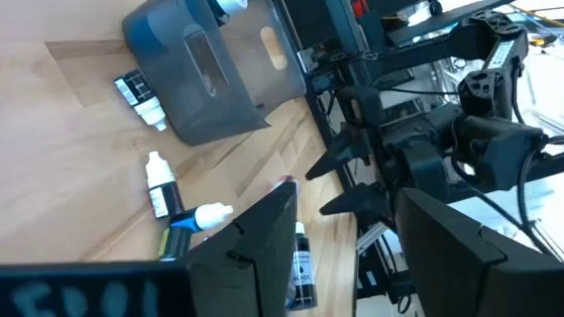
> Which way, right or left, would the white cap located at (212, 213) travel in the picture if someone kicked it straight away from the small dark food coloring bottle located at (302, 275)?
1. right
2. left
2. left
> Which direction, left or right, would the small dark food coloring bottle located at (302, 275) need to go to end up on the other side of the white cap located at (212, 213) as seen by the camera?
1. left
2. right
1. left
